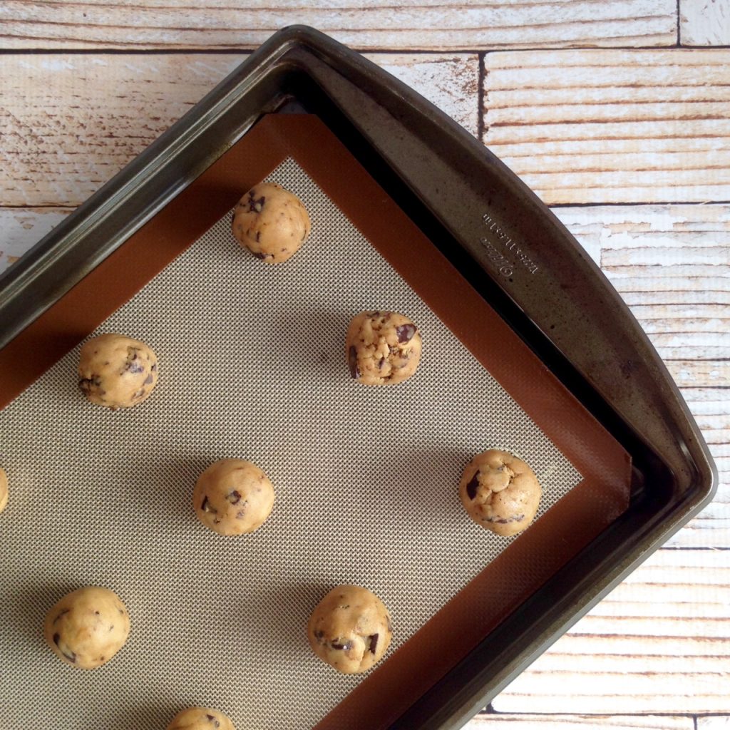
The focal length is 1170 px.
Operator: Measure how far the spot at pixel column 476, row 68 and the cookie dough ball at column 350, row 629 are from each other.
Robot: 309 millimeters
Operator: Let me know the depth of the spot at pixel column 476, row 68.
Robot: 641 millimeters
Operator: Find the distance between the cookie dough ball at column 350, row 629 and the camera.
Robot: 576 millimeters
Operator: Camera-to-spot at pixel column 236, row 249 range?
Robot: 604 millimeters
Operator: I want to know how far the spot at pixel column 683, row 363 is from the camera.
Robot: 645 millimeters
Operator: Find out if the spot at pixel column 26, row 205 is farther than 300 millimeters from the camera
Write 1 for yes and 0 for no.
Robot: 1
